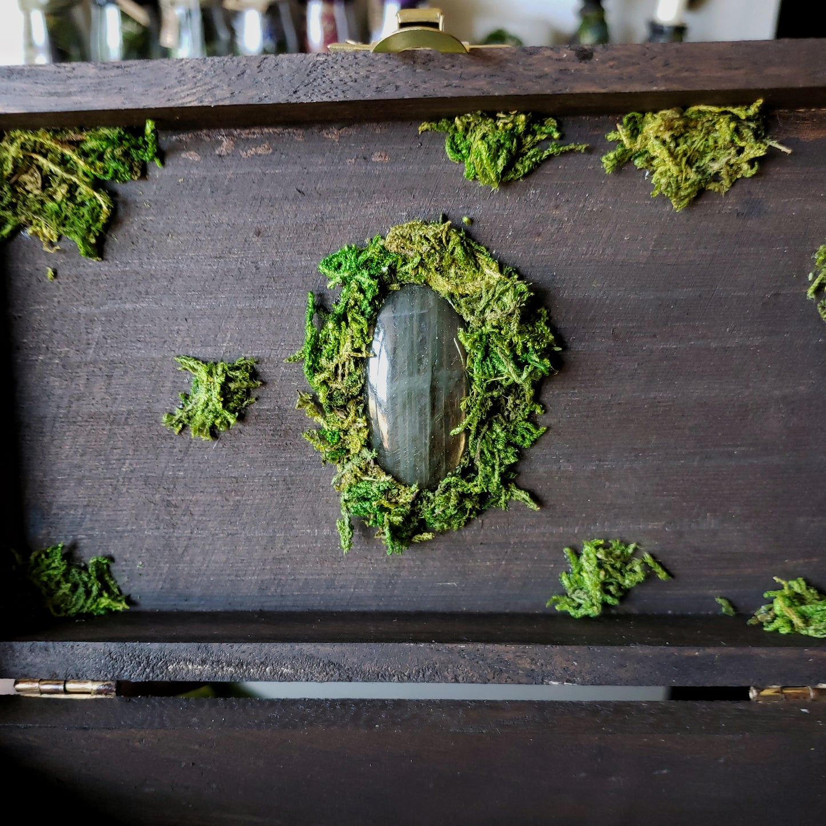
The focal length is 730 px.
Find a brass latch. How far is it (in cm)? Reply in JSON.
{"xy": [415, 36], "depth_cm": 13.5}
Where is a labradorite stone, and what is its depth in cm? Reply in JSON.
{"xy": [417, 386], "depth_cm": 14.7}
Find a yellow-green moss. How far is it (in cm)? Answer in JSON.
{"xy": [691, 148], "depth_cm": 14.4}
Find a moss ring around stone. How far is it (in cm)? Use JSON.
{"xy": [482, 382], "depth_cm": 14.9}
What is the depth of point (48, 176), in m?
0.150
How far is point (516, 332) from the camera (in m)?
0.148
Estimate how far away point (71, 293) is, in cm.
15.7
